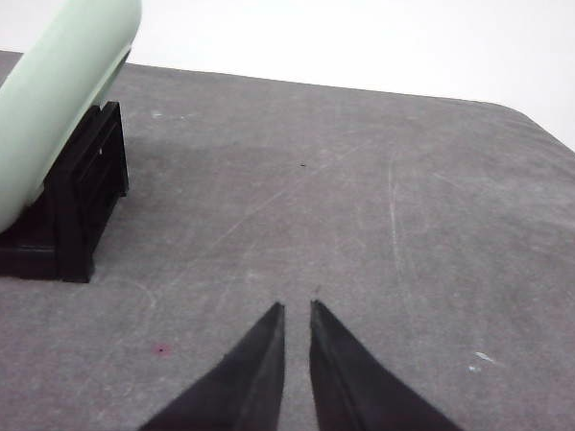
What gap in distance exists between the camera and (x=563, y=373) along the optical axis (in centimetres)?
26.6

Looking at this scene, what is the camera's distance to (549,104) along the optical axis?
71.2 cm

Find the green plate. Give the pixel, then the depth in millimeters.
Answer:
(54, 99), 204 millimeters

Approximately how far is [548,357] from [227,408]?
276 mm

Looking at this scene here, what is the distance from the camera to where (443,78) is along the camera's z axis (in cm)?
69.1

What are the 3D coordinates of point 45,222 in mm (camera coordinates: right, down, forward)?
(-151, 4, 276)

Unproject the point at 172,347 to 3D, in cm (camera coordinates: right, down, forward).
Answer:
(-6.6, 7.6, 25.0)

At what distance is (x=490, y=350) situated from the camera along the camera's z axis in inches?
10.82

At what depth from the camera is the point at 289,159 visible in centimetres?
46.8

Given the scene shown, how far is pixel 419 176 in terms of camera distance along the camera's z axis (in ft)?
1.545

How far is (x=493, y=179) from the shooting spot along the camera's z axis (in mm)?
486

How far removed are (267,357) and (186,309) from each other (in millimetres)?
196

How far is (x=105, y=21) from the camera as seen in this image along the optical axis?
22.1 cm

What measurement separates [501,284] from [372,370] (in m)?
0.289

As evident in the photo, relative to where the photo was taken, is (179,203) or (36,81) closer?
(36,81)

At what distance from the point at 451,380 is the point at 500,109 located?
0.602 m

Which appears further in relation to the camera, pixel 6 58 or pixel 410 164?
pixel 6 58

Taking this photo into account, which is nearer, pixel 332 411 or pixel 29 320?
pixel 332 411
